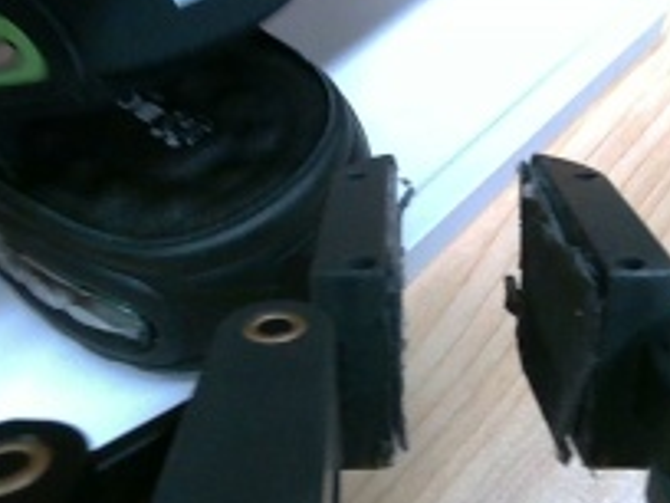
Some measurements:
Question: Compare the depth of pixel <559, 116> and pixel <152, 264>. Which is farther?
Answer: I think pixel <559, 116>.

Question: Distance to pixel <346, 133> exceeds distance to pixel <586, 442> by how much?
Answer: 5.9 cm behind.

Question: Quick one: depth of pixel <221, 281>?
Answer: Maybe 13.0 cm.

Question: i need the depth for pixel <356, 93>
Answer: About 18.5 cm from the camera.

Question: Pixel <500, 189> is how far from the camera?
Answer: Depth: 17.7 cm.

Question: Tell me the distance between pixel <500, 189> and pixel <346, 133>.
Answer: Estimated: 5.2 cm.

